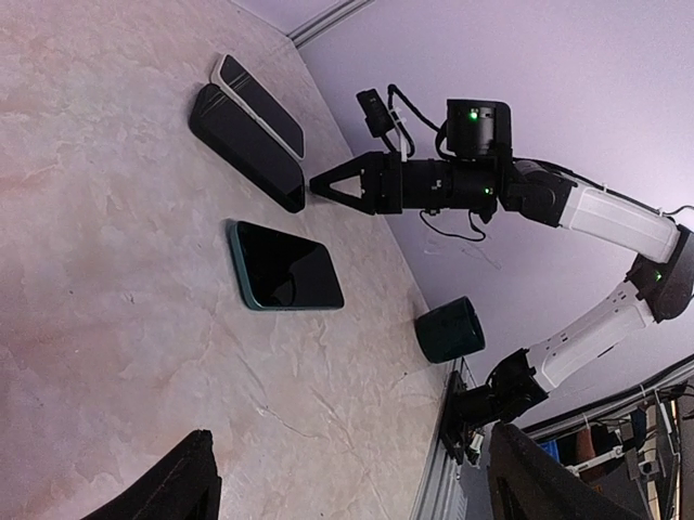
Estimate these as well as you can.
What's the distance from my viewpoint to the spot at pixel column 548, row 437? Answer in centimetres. 72.0 centimetres
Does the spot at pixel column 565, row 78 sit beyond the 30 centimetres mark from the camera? Yes
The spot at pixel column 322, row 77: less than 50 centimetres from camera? No
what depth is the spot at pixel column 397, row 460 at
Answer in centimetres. 35.6 centimetres
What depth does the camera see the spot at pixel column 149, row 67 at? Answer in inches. 10.4 inches
